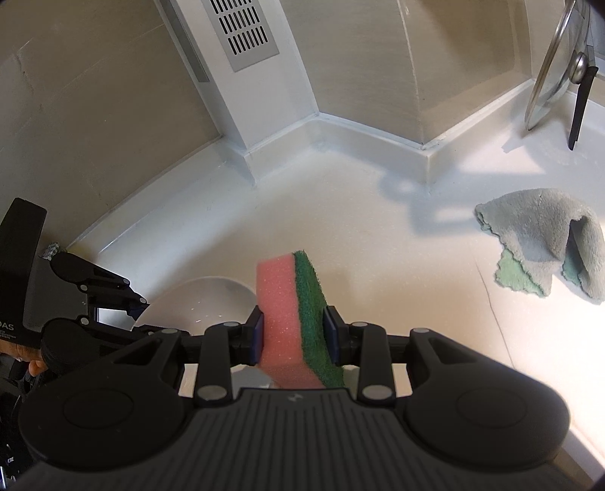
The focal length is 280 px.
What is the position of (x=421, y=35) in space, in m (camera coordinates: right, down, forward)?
(0.120, -0.218, 0.200)

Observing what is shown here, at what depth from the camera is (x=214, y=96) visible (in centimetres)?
35.8

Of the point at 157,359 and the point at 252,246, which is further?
the point at 252,246

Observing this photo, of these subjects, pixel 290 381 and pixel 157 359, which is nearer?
pixel 157 359

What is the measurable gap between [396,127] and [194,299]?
28.9 centimetres

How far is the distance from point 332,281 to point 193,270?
189 mm

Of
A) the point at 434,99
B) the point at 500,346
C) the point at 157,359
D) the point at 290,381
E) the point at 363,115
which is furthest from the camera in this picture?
the point at 363,115

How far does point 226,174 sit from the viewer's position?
0.509 meters

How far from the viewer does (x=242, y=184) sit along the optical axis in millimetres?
458

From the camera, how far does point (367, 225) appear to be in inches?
11.83

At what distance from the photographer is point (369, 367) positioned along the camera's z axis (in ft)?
0.229

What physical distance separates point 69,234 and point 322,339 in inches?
21.44

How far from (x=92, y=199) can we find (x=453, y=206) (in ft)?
1.879

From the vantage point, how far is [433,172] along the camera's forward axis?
295 mm

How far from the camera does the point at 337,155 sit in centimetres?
42.4

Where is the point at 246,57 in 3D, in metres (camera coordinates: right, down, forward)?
(-0.075, -0.264, 0.309)

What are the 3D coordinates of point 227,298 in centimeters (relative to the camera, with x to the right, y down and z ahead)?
(-5.9, 3.7, 21.6)

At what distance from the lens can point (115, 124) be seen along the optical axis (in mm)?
370

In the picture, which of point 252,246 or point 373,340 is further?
point 252,246

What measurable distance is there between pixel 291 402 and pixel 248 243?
0.301 m

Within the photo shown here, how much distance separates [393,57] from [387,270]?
0.727 ft

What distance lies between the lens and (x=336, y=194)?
35.6cm

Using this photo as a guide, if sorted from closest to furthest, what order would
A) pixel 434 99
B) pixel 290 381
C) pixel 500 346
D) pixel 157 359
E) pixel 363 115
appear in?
pixel 157 359 → pixel 290 381 → pixel 500 346 → pixel 434 99 → pixel 363 115
